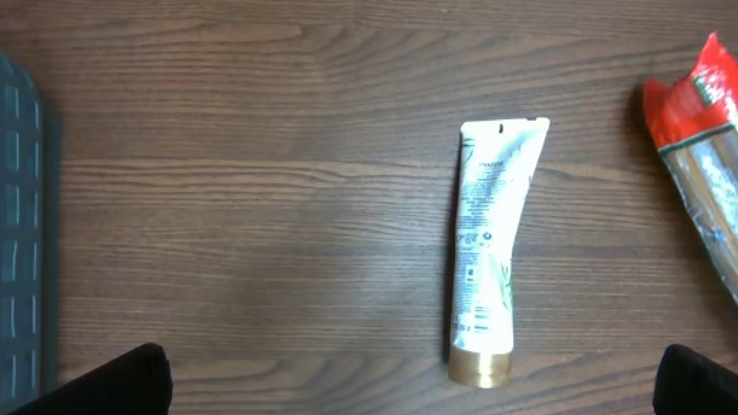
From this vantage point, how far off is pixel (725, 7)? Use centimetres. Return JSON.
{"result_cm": 42}

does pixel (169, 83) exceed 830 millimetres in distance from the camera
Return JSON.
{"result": false}

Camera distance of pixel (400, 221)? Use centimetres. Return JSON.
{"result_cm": 39}

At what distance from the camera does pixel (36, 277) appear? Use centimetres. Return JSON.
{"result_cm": 36}

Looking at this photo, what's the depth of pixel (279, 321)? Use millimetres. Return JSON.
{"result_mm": 380}

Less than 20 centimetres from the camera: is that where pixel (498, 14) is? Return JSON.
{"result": false}

